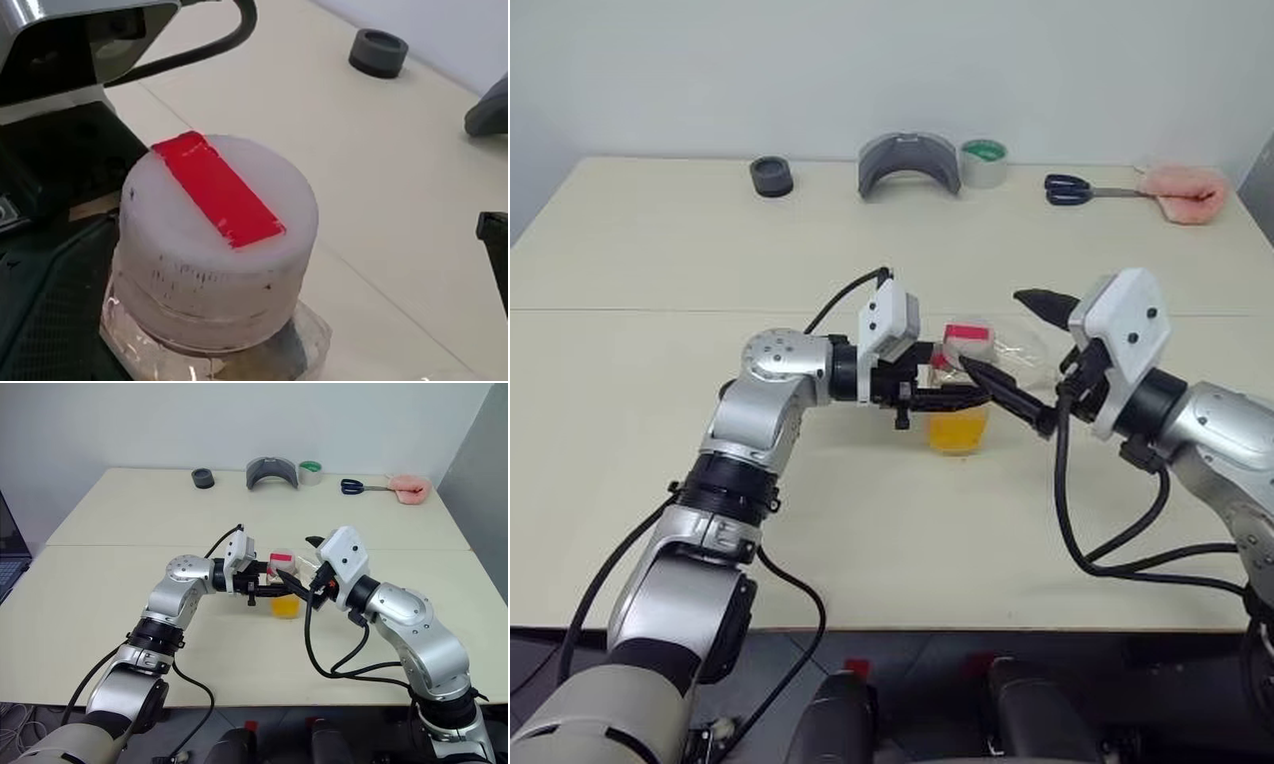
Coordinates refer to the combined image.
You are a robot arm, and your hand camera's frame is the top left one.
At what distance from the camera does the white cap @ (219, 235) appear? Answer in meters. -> I'd say 0.107 m.
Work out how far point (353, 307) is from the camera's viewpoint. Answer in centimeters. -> Maybe 33.2 cm.
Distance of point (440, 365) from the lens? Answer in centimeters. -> Its depth is about 31.5 cm.
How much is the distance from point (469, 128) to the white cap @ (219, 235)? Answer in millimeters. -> Around 473 mm, point to point.
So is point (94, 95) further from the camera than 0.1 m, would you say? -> yes
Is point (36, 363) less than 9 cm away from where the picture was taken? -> yes
